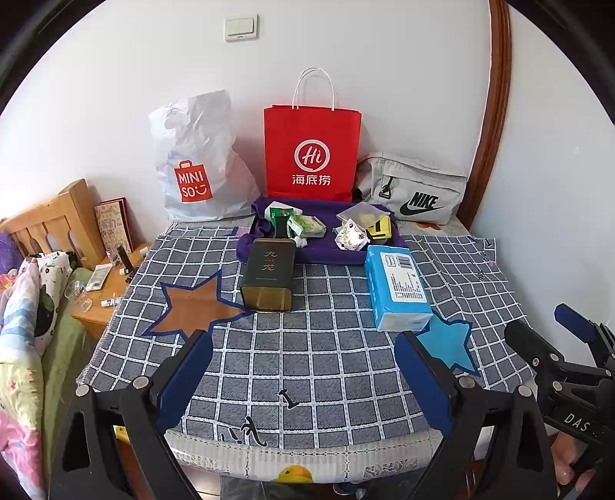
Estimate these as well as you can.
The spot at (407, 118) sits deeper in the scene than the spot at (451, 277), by 9.4 centimetres.
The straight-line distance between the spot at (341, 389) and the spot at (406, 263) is 24.8 centimetres.
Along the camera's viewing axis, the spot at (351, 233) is 48.9 centimetres out.
